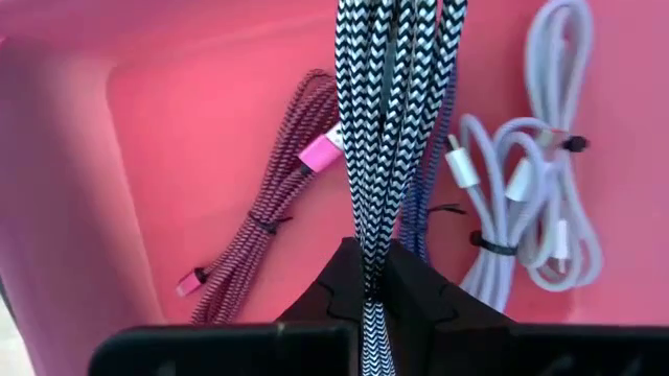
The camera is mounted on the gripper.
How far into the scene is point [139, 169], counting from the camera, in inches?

about 7.9 in

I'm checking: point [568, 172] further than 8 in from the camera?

no

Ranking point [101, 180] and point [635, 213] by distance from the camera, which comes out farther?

point [101, 180]

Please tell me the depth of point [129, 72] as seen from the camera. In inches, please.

about 7.4 in

